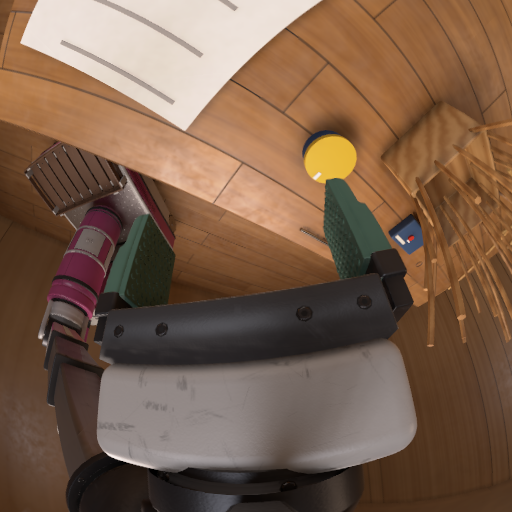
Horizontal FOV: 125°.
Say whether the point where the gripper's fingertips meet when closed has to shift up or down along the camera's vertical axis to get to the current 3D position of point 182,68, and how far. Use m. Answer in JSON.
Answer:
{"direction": "up", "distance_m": 0.262}

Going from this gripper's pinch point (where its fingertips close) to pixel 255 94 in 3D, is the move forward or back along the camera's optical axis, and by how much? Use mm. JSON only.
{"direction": "forward", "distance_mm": 185}

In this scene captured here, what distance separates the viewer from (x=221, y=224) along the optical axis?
1528mm

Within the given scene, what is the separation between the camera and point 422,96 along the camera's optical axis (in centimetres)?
29.4

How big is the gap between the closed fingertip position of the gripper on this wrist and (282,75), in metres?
0.312

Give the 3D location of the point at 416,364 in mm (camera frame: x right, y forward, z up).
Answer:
(1533, 1707, -1036)

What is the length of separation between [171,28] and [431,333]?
0.552 metres

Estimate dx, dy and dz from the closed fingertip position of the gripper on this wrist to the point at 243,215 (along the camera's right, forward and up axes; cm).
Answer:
(-1.9, 38.9, 7.1)

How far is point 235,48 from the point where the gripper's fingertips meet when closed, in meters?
0.306

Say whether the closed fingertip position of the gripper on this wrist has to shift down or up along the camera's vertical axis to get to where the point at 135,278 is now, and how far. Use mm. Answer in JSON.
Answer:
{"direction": "down", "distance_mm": 30}

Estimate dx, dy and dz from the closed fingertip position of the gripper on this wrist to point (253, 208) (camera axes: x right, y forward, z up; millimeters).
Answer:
(3, 376, 84)

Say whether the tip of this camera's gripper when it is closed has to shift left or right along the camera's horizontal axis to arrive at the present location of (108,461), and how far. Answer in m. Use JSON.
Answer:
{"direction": "left", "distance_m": 0.069}

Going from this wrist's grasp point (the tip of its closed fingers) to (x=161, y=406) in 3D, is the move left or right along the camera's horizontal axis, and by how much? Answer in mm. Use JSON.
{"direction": "left", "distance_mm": 17}

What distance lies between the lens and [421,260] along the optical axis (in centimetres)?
72.3

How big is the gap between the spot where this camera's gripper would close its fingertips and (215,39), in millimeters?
312

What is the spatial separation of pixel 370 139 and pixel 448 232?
333mm

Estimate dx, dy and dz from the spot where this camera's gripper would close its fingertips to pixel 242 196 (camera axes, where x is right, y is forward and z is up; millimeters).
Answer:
(-19, 348, 104)

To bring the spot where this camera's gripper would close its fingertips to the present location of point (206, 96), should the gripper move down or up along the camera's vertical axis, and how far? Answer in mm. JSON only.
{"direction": "up", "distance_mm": 230}

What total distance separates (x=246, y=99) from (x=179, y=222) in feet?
4.132

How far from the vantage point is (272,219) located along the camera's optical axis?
0.534 m
